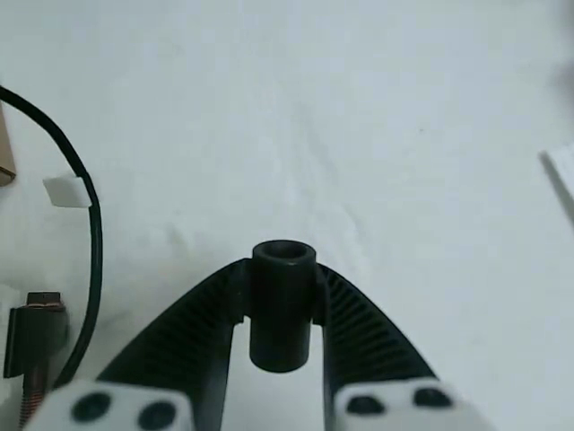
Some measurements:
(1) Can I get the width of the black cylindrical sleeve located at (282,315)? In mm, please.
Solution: 19 millimetres
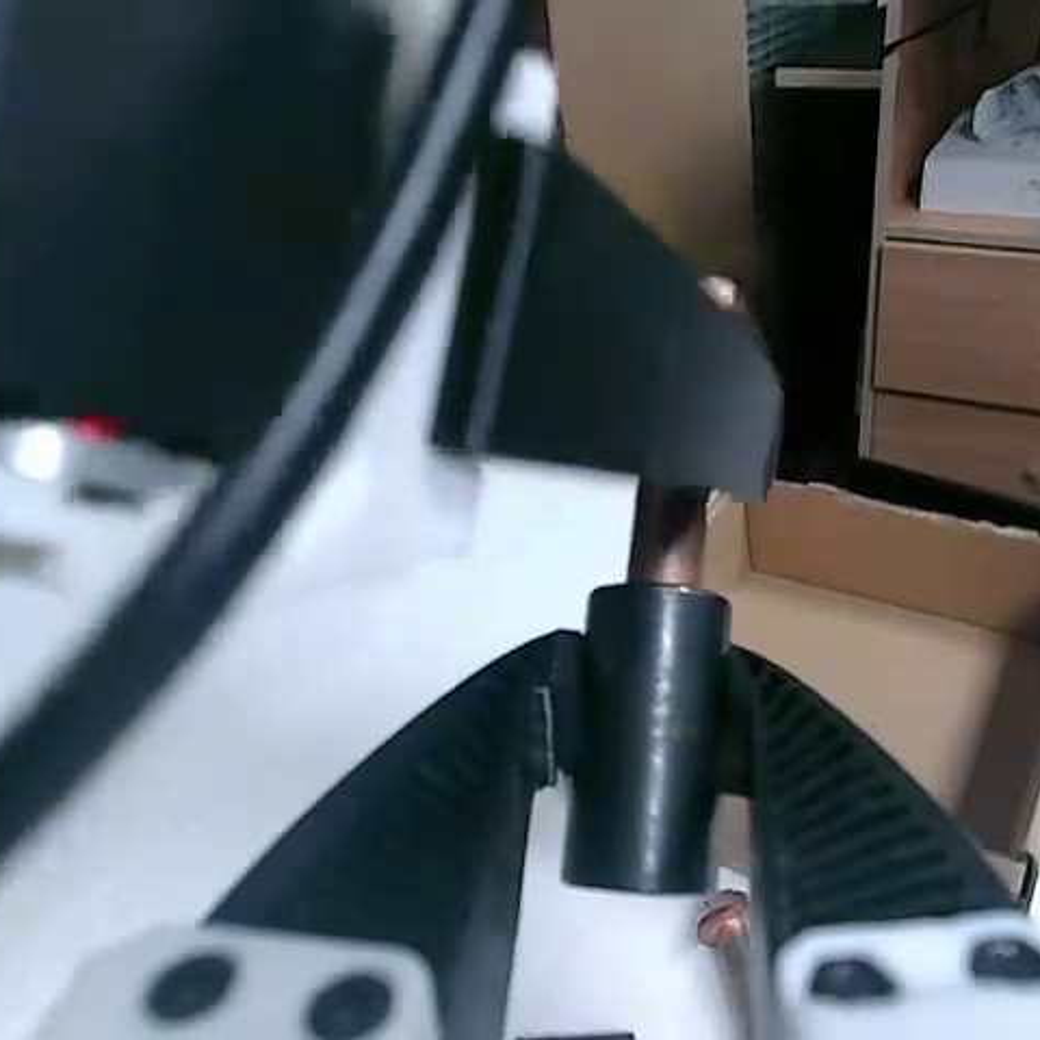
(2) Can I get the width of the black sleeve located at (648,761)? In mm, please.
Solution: 18 millimetres
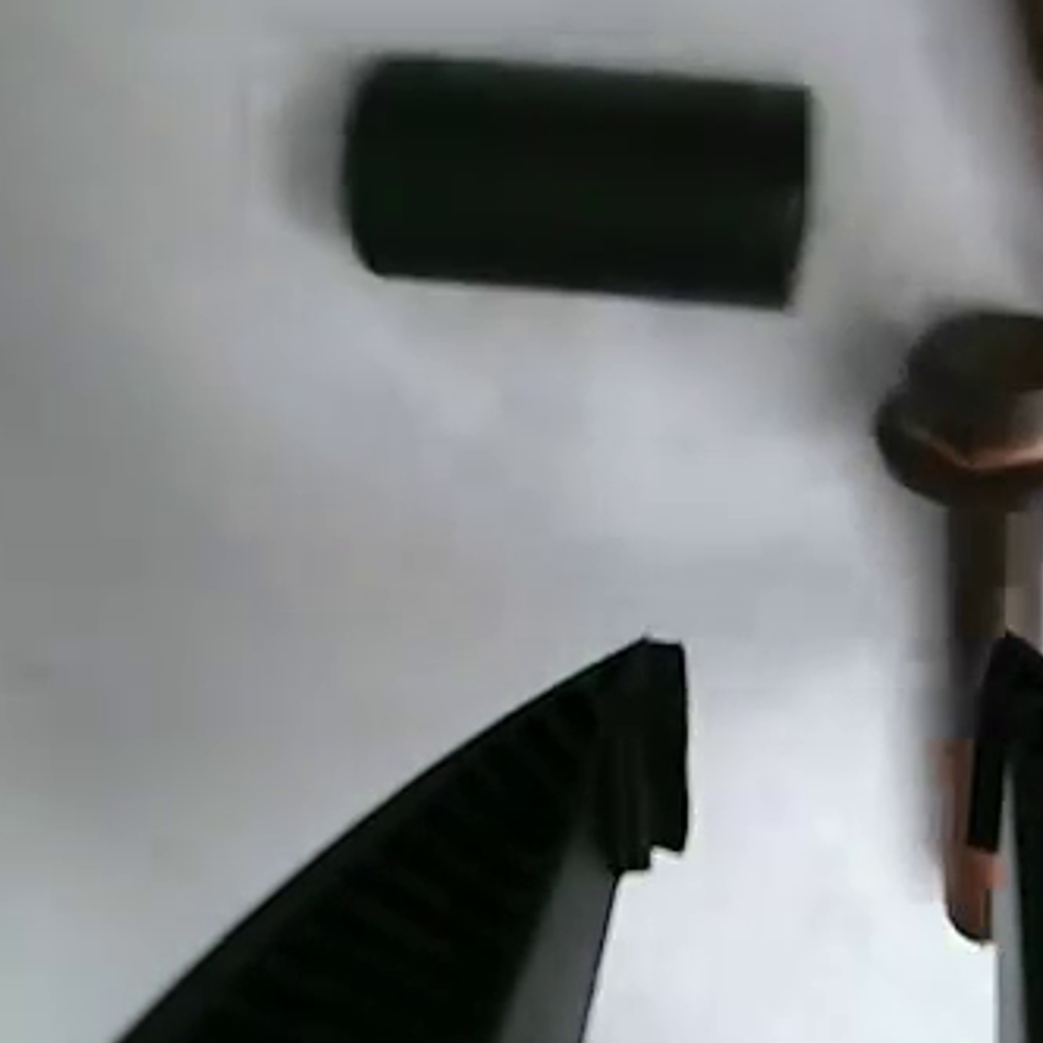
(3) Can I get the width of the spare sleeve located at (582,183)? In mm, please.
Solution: 18 millimetres
